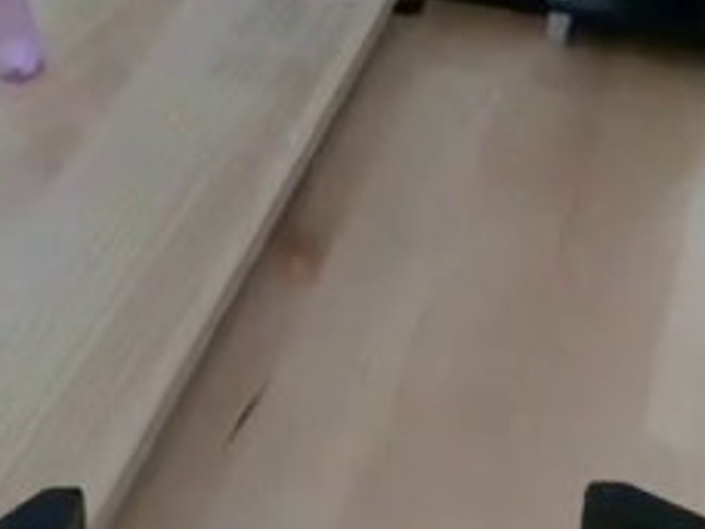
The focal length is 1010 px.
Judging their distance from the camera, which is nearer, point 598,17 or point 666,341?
point 666,341

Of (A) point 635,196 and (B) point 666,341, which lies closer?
(B) point 666,341

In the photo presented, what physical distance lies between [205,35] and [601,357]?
0.237 m

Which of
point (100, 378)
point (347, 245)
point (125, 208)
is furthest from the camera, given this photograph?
point (347, 245)

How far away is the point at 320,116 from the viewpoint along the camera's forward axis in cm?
44.3

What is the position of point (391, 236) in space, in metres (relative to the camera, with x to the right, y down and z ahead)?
(0.016, -0.012, 0.457)

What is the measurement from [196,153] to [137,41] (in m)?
0.088

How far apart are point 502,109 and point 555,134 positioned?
0.030 m

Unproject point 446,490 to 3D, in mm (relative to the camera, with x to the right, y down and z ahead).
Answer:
(35, 85, 370)

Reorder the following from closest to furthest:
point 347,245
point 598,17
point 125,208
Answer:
point 125,208
point 347,245
point 598,17

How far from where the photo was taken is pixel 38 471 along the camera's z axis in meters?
0.322

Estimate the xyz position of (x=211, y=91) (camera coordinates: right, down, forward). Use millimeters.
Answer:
(-65, -78, 456)

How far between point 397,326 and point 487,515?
9.3 centimetres

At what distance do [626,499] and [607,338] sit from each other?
0.322 m

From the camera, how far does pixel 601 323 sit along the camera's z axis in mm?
422

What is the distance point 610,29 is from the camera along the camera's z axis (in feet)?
1.738

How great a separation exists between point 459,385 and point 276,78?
16.4 cm

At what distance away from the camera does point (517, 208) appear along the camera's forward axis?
46.8 centimetres

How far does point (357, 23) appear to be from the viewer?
48.6 centimetres

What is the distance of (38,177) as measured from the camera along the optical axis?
1.370 feet

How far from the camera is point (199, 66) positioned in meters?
0.468

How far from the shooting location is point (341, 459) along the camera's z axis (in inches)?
14.92

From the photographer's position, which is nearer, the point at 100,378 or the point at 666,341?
the point at 100,378
